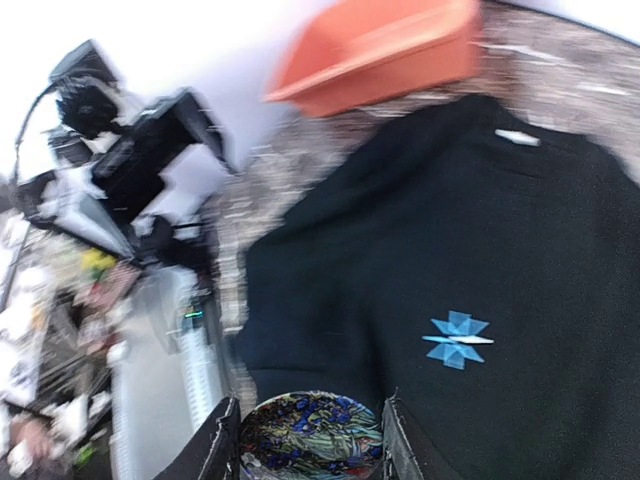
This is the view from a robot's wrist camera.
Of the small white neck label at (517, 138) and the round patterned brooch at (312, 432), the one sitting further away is the small white neck label.
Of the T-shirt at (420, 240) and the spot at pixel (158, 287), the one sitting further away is the spot at pixel (158, 287).
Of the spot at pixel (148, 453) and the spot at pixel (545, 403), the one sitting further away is the spot at pixel (148, 453).
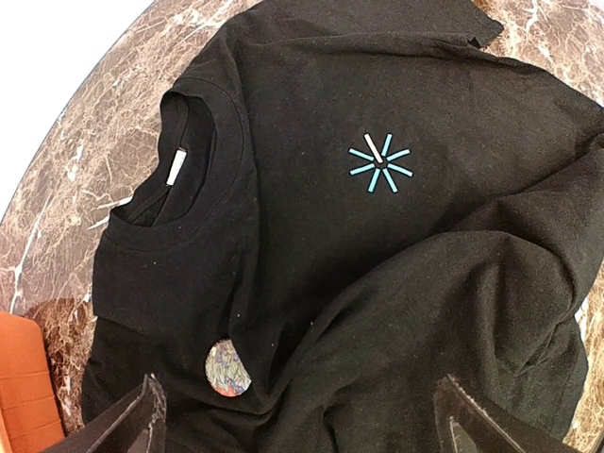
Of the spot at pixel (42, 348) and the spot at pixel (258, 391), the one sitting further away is the spot at pixel (42, 348).
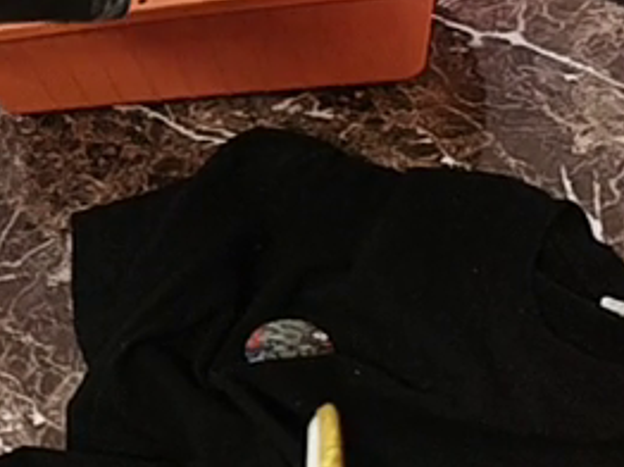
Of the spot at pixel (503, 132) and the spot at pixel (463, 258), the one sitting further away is the spot at pixel (503, 132).
